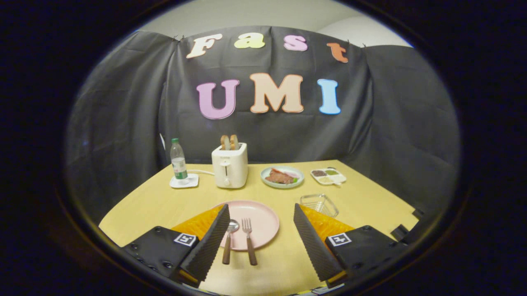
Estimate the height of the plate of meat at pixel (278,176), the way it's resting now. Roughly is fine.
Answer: 4 centimetres
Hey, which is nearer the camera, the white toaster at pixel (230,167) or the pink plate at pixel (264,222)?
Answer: the pink plate
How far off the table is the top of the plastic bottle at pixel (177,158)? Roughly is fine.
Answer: 23 centimetres
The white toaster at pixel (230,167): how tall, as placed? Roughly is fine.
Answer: 17 centimetres
